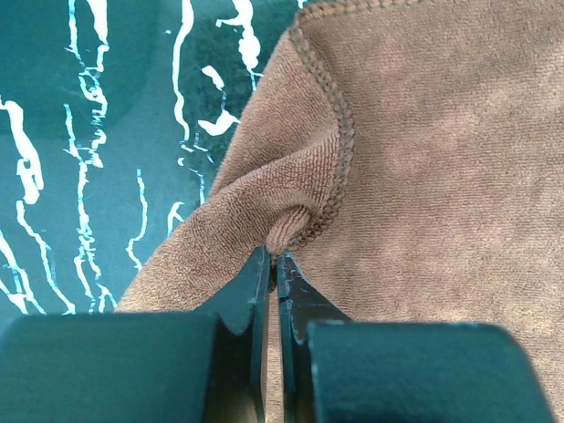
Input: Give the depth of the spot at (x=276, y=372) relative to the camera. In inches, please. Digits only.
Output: 6
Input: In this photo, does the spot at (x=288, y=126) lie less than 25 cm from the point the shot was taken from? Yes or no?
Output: yes
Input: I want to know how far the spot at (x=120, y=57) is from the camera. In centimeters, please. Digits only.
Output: 16
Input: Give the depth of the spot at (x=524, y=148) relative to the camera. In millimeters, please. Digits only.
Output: 135
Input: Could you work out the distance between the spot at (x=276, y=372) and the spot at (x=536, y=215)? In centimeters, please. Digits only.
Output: 13
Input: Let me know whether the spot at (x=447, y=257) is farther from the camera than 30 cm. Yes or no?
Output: no
